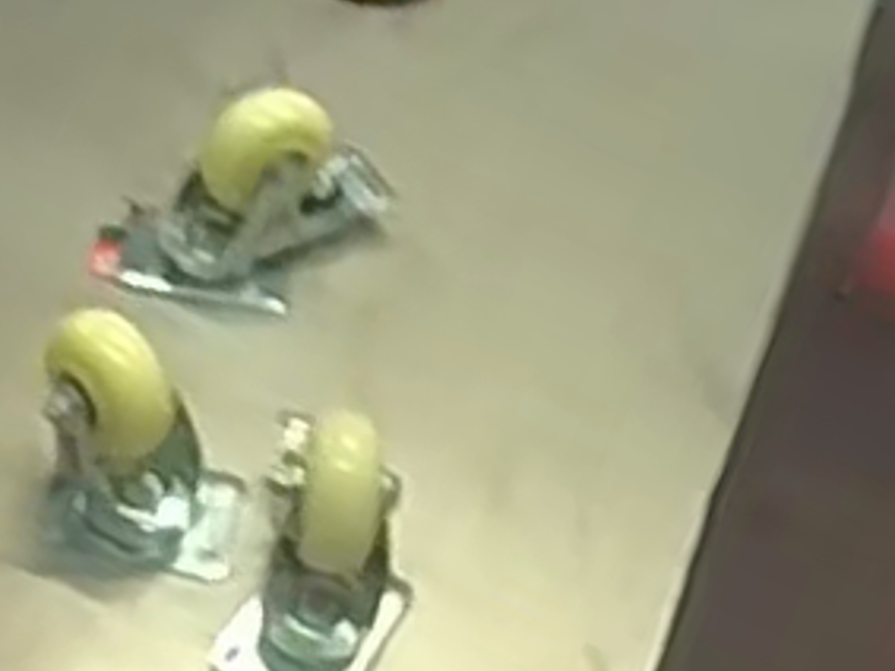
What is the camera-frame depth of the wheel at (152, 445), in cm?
92.7
